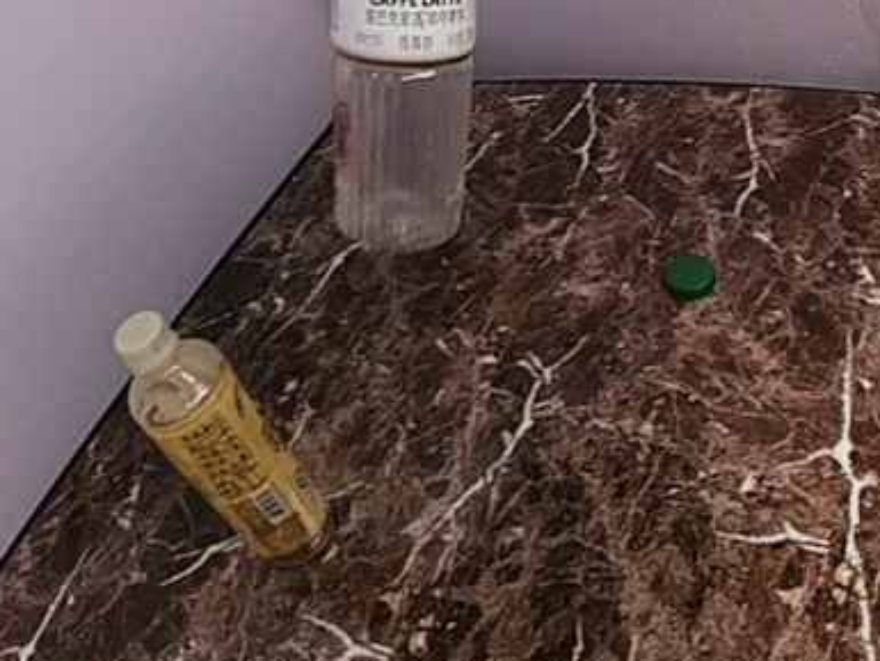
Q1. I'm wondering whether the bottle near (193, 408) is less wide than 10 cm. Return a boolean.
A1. True

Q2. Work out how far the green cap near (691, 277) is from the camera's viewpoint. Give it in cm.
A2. 56.0 cm

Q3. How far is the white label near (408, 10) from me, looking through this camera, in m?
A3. 0.215 m

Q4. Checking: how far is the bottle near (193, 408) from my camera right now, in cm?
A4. 41.0 cm

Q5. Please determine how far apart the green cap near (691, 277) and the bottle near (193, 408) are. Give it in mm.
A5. 380 mm

